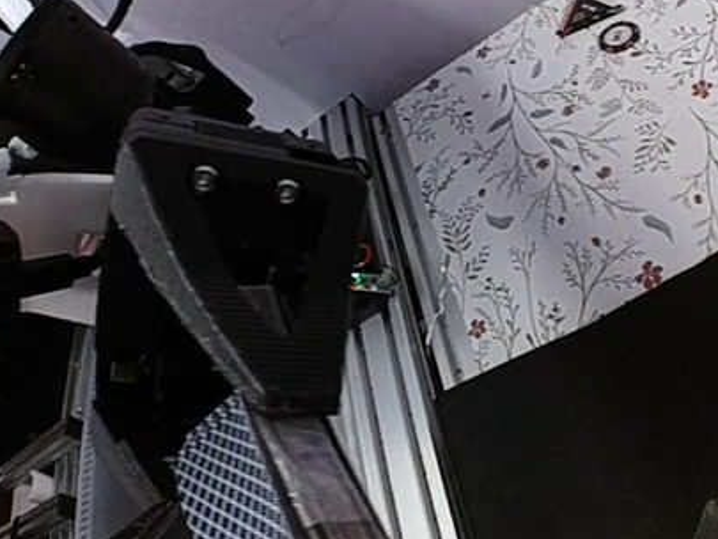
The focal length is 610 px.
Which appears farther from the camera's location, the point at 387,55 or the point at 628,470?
the point at 387,55

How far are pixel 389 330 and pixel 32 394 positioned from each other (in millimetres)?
3060

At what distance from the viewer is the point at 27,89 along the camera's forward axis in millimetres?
197

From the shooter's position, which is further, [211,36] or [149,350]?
[211,36]

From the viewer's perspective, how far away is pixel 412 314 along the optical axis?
0.471 metres

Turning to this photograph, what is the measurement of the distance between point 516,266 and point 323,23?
373 millimetres

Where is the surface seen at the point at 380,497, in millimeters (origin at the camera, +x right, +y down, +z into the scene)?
(12, 160, 406)

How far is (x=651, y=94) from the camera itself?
422 millimetres

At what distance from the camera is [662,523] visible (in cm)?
27.8

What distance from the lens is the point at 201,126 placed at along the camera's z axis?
0.155 m

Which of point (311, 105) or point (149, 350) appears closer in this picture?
point (149, 350)

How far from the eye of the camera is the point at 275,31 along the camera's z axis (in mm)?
634

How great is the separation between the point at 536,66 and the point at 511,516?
396 millimetres

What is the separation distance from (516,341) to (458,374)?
0.049 meters

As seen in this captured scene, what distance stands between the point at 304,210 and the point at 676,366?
267 mm

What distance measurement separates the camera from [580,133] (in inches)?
17.77

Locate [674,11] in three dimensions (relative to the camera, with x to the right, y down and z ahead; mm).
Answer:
(274, -227, 446)

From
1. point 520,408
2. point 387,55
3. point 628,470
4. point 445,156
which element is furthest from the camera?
point 387,55

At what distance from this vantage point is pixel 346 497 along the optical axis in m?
0.085

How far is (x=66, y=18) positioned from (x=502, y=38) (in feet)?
1.584

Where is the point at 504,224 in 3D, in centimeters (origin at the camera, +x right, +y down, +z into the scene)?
(11.2, -3.5, 45.8)

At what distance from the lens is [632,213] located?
0.387 metres

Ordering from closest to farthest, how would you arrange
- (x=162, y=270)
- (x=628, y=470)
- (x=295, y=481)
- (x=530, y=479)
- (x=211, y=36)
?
(x=295, y=481) < (x=162, y=270) < (x=628, y=470) < (x=530, y=479) < (x=211, y=36)
